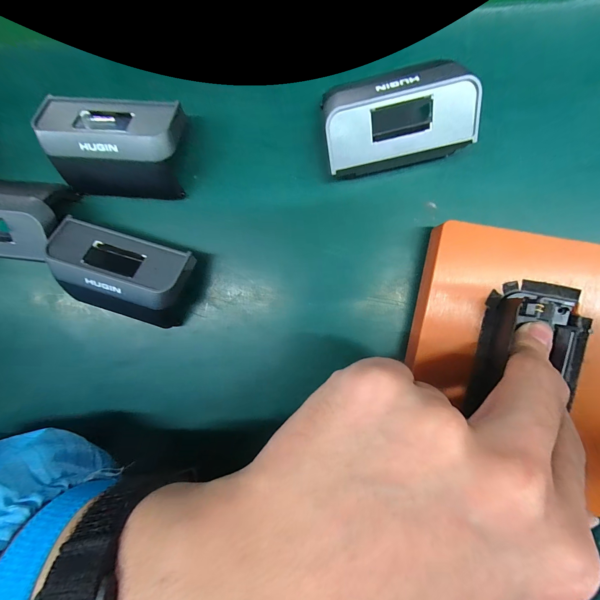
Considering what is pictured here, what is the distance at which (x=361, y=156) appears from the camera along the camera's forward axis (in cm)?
13.9

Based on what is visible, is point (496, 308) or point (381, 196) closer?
point (496, 308)

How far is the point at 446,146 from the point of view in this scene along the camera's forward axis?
0.14 m

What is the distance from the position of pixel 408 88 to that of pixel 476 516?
6.59 inches

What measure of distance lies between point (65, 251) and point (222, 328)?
0.09 meters

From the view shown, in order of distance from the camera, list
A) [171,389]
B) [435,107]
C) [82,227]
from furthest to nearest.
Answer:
1. [171,389]
2. [82,227]
3. [435,107]

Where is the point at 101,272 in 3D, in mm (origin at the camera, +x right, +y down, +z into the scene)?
(-106, -14, 143)

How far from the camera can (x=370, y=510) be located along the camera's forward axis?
0.245ft

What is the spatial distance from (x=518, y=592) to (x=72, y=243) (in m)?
0.22

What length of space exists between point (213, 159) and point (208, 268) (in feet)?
0.22

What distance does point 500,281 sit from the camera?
0.14 metres

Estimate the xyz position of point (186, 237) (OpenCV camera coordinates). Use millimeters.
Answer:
(-69, -38, 161)

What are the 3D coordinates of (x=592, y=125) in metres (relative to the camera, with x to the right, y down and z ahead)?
(0.164, -0.098, 0.150)

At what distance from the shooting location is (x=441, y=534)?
69mm

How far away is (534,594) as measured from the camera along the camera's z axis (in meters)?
0.07

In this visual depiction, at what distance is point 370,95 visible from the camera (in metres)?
0.13

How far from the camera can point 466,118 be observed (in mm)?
132

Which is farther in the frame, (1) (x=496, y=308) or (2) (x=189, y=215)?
(2) (x=189, y=215)

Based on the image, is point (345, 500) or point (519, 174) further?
point (519, 174)

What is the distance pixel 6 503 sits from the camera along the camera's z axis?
0.11 m

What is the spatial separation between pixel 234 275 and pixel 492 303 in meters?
0.14

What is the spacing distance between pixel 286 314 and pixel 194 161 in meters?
0.11

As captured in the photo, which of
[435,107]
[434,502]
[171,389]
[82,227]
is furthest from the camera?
[171,389]
